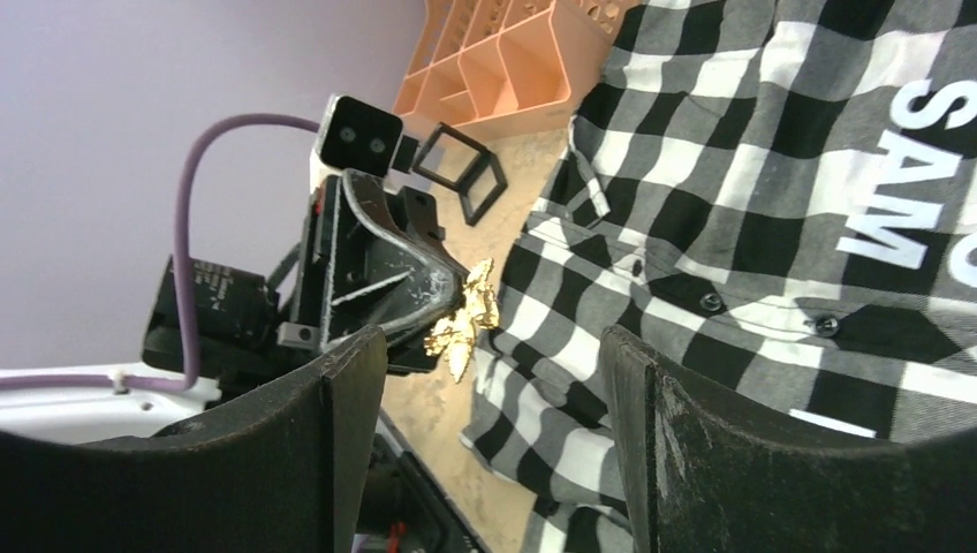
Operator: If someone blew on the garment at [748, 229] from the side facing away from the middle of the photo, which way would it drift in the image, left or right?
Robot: left
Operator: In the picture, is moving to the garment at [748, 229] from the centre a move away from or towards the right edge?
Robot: towards
